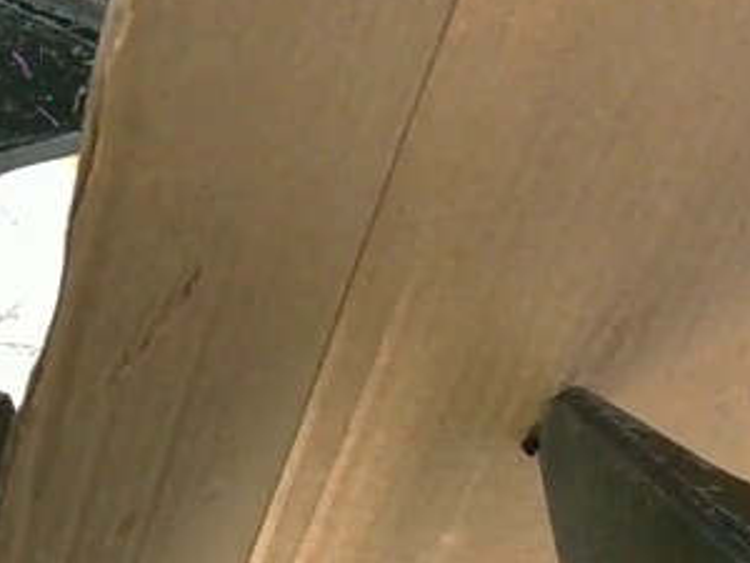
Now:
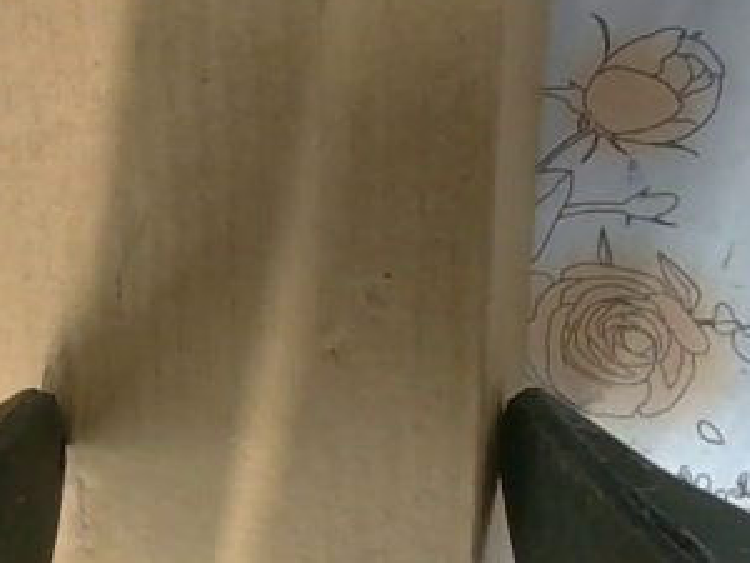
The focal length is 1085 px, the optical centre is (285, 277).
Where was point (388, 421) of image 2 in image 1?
hidden
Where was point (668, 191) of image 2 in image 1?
out of view
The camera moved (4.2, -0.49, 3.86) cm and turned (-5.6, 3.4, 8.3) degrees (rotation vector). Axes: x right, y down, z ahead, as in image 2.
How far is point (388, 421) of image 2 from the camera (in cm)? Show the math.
In image 1: hidden, so can't triangulate
Depth by eye ≈ 13.4 cm
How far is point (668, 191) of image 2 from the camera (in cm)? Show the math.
In image 1: out of view, so can't triangulate
Depth by eye ≈ 15.7 cm
